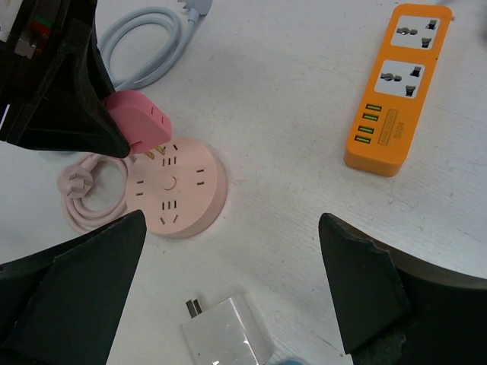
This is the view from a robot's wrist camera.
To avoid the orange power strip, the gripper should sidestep left.
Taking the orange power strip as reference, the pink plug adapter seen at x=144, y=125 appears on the left side in the photo.
